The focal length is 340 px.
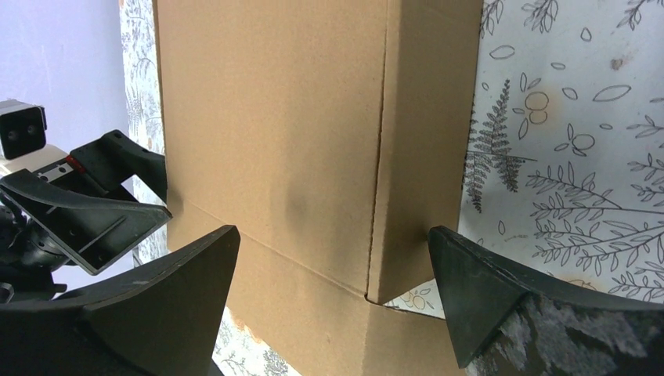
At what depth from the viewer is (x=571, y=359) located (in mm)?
61

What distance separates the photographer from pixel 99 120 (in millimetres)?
681

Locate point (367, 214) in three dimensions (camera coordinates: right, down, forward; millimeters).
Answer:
(13, 9, 133)

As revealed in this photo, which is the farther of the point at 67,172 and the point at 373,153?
the point at 67,172

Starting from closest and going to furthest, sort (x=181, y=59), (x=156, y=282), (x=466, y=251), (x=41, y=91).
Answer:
(x=156, y=282)
(x=466, y=251)
(x=181, y=59)
(x=41, y=91)

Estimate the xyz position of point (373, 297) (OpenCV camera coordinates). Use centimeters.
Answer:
(1.5, 4.2, 13.6)

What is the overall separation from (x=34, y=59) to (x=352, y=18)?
2.426 ft

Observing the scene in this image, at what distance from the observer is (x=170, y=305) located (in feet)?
0.292

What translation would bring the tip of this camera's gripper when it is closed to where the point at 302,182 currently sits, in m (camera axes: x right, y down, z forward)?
(-0.014, -0.023, 0.010)

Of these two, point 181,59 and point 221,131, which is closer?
point 221,131

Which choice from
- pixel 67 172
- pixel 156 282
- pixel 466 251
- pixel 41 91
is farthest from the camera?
pixel 41 91

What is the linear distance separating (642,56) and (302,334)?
0.182 m

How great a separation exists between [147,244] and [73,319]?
2.299 ft

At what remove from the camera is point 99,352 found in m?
0.063

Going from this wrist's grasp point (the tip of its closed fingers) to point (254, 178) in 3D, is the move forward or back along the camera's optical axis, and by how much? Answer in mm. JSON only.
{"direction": "forward", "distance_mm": 44}

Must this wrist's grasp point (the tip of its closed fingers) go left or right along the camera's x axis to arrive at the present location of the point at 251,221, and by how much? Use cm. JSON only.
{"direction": "left", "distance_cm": 4.9}

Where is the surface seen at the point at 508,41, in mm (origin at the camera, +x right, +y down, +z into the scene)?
(76, -66, 146)

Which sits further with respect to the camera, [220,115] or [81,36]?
[81,36]

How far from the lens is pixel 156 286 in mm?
83

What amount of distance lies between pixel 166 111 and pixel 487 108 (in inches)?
10.34

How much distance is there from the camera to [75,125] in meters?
0.656

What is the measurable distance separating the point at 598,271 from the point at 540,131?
2.36 inches

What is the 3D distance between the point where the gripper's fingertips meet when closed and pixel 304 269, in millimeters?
29

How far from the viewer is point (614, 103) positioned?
0.123m

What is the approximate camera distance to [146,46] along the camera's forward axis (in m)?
0.524

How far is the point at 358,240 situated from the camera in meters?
0.138

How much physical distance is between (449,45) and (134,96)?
636 mm
